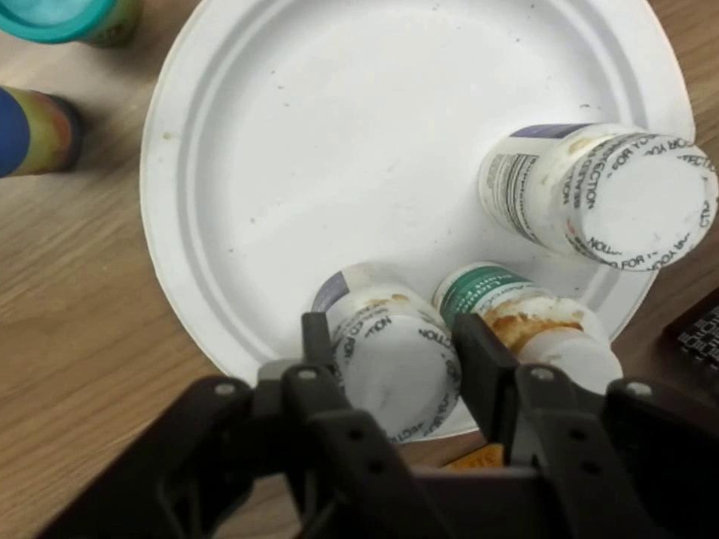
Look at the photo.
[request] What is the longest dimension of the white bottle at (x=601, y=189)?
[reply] around 8.5 centimeters
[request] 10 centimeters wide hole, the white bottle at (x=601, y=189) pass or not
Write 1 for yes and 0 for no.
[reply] 1
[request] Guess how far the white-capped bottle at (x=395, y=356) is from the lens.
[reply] around 15.9 centimeters
